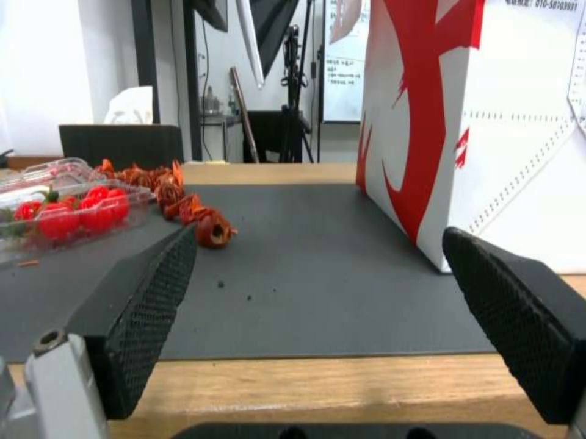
Question: Please estimate how far the grey mat at (293,286) lies from the table at (293,377). Round it.
Answer: Roughly 8 cm.

Question: Checking: how far is the grey mat at (293,286) from my camera right now? Round it.
Answer: I'd say 23 cm.

Question: How long would a straight line from the surface at (44,82) to the surface at (290,141) be? Round it.
Answer: I get 167 cm.

